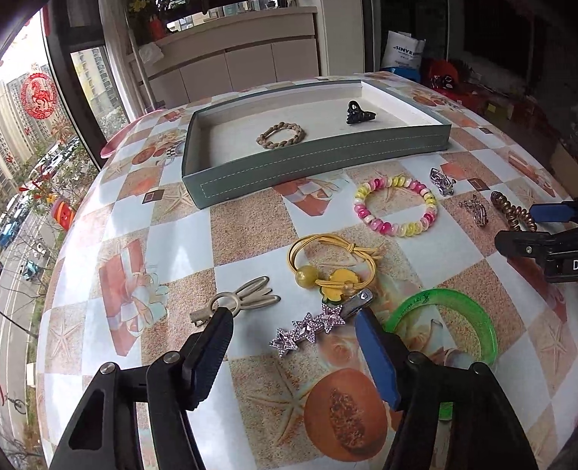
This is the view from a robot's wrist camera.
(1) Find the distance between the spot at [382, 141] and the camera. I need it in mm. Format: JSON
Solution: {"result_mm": 199}
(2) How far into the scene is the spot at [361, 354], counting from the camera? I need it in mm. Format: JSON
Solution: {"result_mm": 109}
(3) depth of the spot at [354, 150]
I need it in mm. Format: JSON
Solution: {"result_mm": 200}
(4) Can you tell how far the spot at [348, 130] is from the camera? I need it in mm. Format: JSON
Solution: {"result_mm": 256}
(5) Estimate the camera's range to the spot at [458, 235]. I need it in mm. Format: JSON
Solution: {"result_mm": 149}
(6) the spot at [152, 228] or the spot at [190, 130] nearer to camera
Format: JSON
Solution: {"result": "spot at [152, 228]"}
